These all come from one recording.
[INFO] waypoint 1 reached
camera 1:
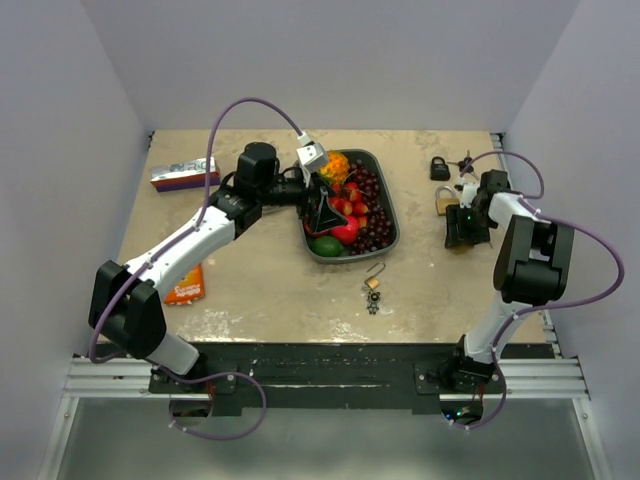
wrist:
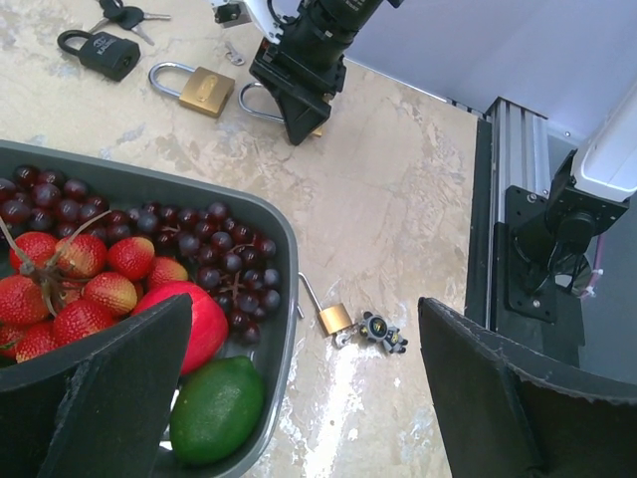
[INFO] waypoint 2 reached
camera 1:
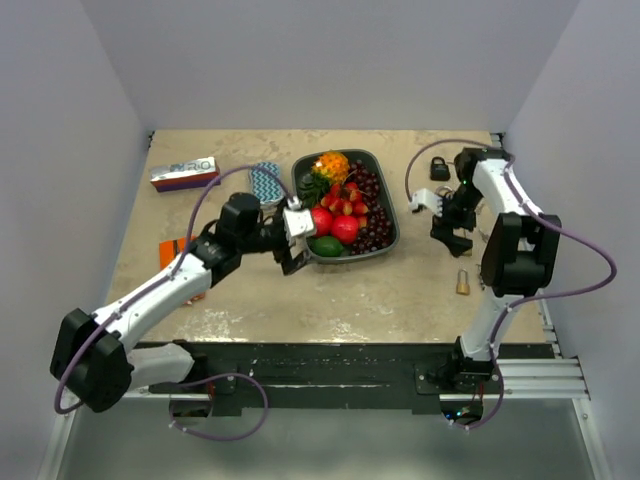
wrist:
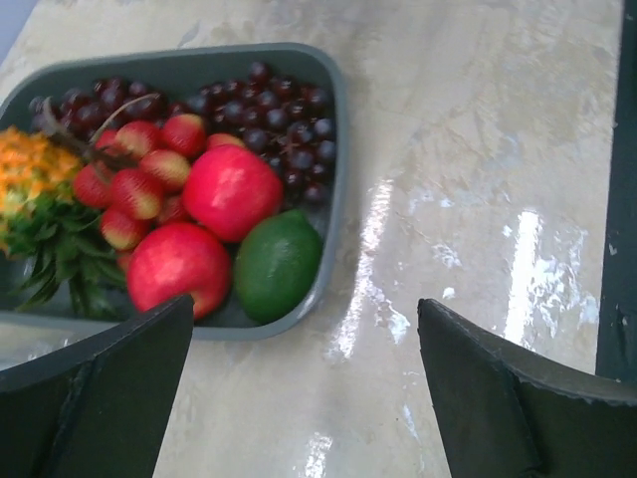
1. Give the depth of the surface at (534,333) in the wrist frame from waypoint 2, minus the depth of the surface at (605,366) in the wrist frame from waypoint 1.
-7.2 in
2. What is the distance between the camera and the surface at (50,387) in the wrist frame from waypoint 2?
2.7 in
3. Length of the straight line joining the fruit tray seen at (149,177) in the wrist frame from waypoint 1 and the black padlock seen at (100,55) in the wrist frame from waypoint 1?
8.5 in
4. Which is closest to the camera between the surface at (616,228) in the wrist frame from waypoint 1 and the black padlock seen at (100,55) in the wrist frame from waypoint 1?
the black padlock seen at (100,55) in the wrist frame from waypoint 1
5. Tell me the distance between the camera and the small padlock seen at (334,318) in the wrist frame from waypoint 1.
15.9 in
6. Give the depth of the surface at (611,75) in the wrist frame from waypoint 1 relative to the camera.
23.5 in
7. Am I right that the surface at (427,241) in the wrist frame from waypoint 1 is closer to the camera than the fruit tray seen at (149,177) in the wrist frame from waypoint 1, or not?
nope
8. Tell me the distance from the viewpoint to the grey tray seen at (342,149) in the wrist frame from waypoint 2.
11.6 in
